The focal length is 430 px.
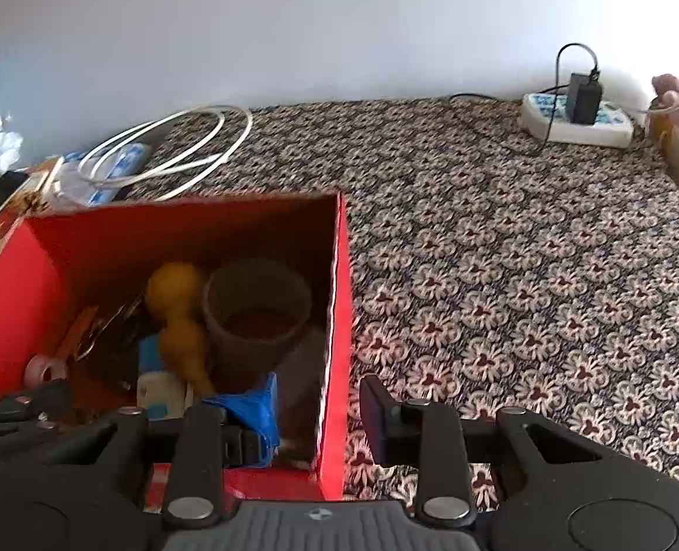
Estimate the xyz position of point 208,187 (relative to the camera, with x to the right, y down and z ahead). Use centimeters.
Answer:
(-16.4, -11.1, 52.1)

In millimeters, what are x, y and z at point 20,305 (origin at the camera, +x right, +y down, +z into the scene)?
(-280, 27, 306)

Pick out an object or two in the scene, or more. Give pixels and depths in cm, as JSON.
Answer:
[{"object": "gourd", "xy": [180, 315], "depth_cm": 31.1}, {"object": "power strip", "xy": [575, 130], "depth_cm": 51.5}]

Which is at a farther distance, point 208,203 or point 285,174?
point 285,174

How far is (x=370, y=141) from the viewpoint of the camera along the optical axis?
56.1 centimetres

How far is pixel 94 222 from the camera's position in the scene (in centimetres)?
31.4

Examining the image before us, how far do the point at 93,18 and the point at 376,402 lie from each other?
758 mm

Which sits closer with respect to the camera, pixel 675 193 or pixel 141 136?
pixel 675 193

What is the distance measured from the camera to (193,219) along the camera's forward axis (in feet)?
1.01

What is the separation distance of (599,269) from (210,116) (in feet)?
1.97

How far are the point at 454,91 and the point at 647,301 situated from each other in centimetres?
45.0

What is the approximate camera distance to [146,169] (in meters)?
0.57

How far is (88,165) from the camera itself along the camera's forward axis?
0.61m

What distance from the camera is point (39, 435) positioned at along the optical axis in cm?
11.3

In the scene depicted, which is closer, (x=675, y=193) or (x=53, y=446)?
(x=53, y=446)

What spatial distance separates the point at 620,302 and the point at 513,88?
0.43 m

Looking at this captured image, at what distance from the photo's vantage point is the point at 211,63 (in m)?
0.62

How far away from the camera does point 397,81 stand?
0.64 meters
